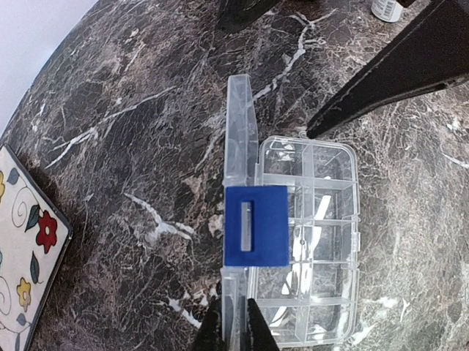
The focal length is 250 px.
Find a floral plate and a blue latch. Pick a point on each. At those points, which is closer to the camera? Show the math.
Floral plate: pixel (34, 230), depth ≈ 19.6 cm
Blue latch: pixel (256, 210), depth ≈ 7.4 cm
Depths: 7.4 < 19.6
Closer to the camera: blue latch
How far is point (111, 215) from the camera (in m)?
0.19
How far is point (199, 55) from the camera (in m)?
0.23
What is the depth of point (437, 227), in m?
0.14
